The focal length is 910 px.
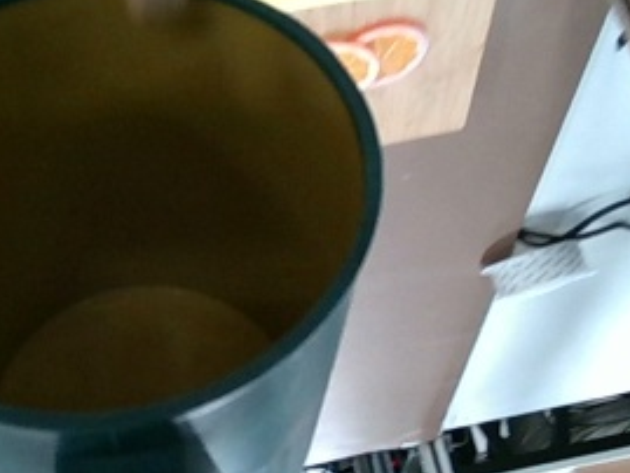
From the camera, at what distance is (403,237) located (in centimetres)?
85.0

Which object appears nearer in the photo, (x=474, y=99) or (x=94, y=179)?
(x=94, y=179)

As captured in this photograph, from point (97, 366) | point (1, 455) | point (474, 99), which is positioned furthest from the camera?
point (474, 99)

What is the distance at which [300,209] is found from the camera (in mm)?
174

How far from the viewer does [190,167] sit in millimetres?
182

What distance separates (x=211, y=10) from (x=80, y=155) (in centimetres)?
4.6

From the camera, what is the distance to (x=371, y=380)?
123.7 centimetres

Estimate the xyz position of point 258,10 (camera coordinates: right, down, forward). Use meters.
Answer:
(-0.009, -0.036, 0.147)

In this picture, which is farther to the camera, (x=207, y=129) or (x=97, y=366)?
(x=97, y=366)

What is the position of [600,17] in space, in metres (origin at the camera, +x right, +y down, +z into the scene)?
(0.181, -0.139, 0.611)

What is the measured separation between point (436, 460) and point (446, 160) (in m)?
1.030

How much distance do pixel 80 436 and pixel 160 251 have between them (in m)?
0.098

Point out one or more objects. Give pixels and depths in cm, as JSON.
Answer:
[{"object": "cup", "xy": [87, 216], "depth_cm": 19.2}]

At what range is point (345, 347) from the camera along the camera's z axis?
42.91 inches

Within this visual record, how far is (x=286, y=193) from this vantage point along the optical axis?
0.572 feet

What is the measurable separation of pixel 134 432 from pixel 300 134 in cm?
6.7

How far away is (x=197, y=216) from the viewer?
0.194 meters

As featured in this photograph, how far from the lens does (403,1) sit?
52.5 centimetres
